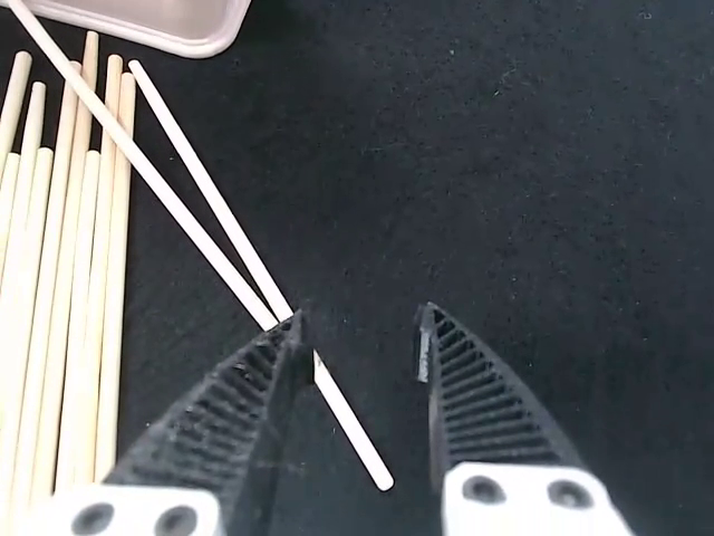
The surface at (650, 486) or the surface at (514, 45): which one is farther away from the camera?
the surface at (514, 45)
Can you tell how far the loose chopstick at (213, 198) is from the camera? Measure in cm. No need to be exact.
20 centimeters
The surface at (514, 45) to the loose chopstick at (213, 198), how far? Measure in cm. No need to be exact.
16 centimeters
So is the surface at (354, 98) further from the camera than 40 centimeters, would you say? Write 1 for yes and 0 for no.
0
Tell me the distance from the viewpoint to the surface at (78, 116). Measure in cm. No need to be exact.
20 centimeters
